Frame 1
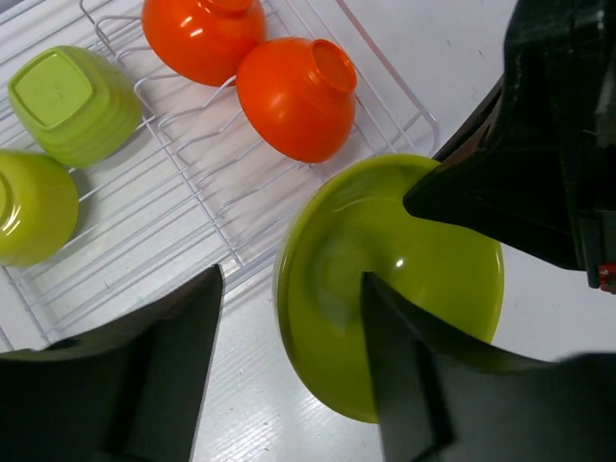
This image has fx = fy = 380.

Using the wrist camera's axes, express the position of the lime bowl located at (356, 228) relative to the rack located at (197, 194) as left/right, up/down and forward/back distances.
Right: 5.3 inches, down: 1.4 inches, back: 7.2 inches.
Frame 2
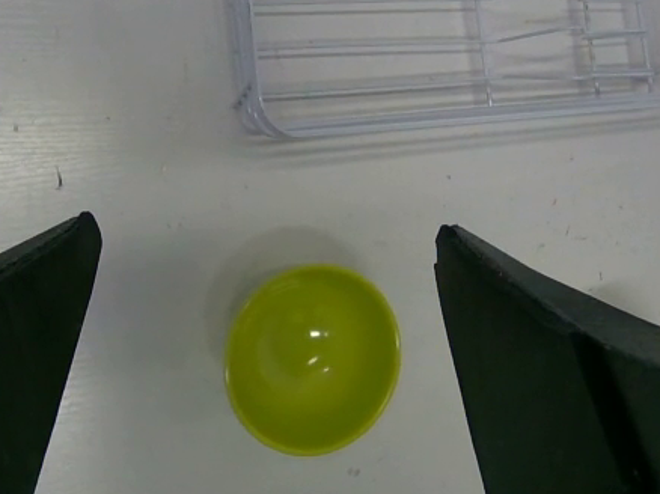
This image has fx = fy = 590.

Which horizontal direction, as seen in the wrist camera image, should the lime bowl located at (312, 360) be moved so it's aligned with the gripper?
Left.
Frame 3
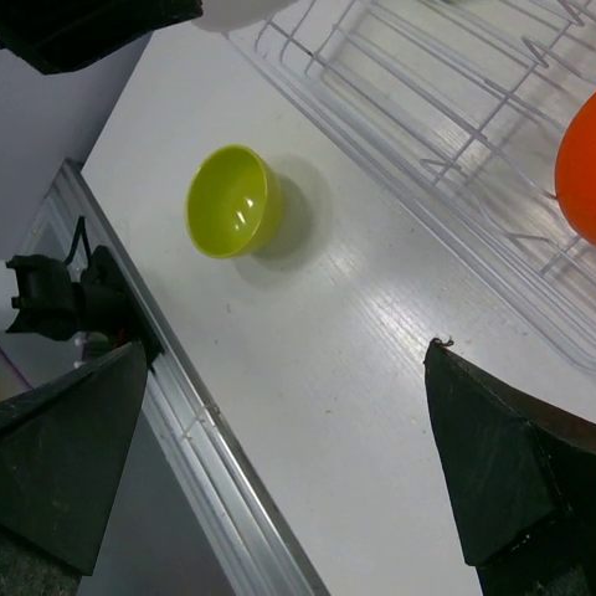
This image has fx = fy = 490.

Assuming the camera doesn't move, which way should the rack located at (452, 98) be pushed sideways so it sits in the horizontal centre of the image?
Left.
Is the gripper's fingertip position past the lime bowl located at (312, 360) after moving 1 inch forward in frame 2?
No.
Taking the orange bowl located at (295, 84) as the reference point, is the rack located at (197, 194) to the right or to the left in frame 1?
Left.
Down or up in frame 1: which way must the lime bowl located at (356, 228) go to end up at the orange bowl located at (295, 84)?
Up.
